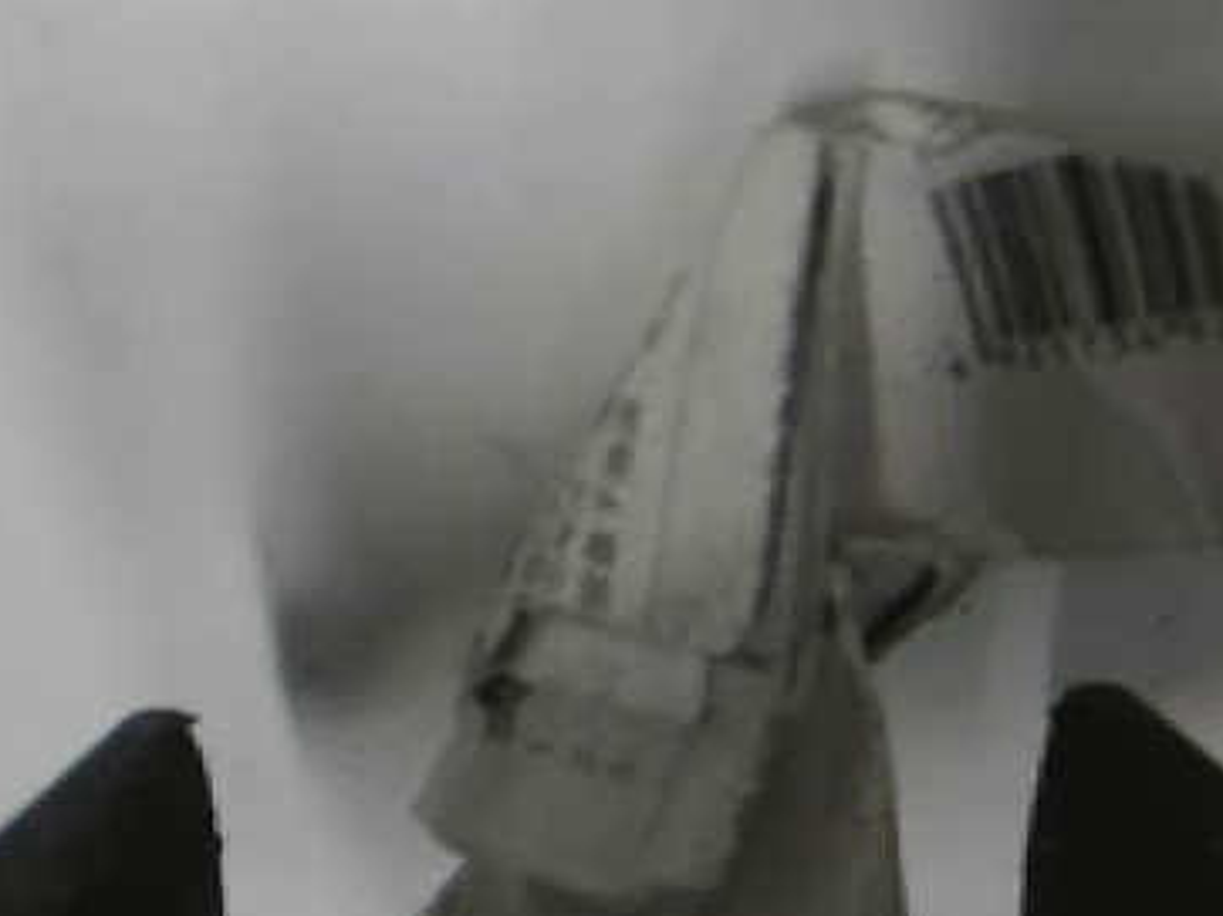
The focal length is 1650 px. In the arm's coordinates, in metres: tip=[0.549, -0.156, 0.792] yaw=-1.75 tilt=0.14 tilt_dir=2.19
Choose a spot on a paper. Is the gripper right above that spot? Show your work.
Paper: at (967, 346)
Going straight down, the gripper lands at: (626, 819)
Gap right in the picture ≈ 0.024 m
Gap up in the picture ≈ 0.030 m
Picture right, in the arm's axes = (cos(yaw), sin(yaw)) = (cos(-1.75), sin(-1.75)) = (-0.178, -0.984)
Picture up, in the arm's axes = (-sin(yaw), cos(yaw)) = (0.984, -0.178)
Move = gap right × picture right + gap up × picture up = 0.024 × (-0.178, -0.984) + 0.030 × (0.984, -0.178) = (0.025, -0.029) m
New position = tip + move = (0.549, -0.156) + (0.025, -0.029) = (0.574, -0.185) m
Distance to move = √(0.025² + (-0.029)²) = 0.038 m
Lined up (within 0.02 m)? 0.038 ≥ 0.02, so no
